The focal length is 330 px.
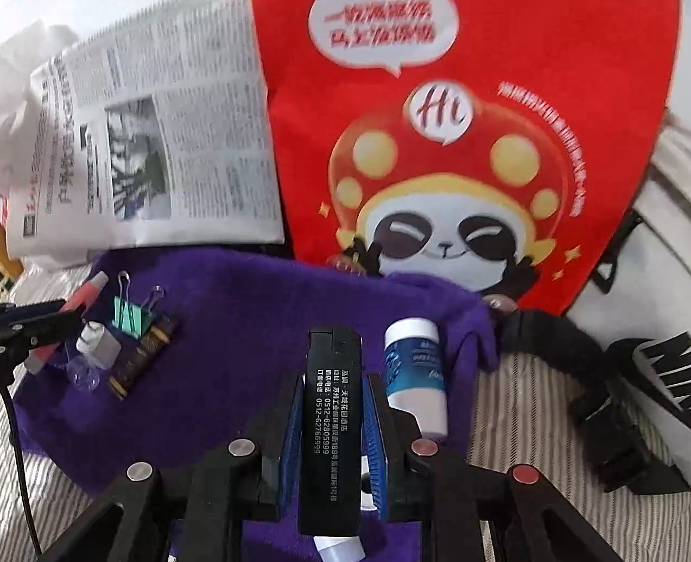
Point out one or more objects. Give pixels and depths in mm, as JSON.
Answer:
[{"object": "black box", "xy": [331, 418], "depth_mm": 105}, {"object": "bag", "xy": [462, 119], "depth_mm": 152}]

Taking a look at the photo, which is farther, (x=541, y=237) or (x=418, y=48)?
(x=541, y=237)

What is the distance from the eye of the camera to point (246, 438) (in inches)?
3.10

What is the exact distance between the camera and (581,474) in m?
0.16

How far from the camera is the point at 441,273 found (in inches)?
8.74

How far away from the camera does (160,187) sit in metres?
0.23

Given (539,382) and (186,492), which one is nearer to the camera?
(186,492)

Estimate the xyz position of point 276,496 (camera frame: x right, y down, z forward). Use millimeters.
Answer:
(-15, 48, 63)

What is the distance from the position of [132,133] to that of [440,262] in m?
0.25

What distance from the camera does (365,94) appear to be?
159 millimetres

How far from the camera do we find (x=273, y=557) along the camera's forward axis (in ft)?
0.45

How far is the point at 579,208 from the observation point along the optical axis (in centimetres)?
15.9

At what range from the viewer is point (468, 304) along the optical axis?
0.676ft

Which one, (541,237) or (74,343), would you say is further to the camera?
(74,343)

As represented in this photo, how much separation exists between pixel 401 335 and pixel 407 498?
0.14 metres

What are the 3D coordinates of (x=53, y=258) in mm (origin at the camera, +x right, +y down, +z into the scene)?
(-348, -33, 286)

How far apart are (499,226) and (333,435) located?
0.15 metres

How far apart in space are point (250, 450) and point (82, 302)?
0.18 metres
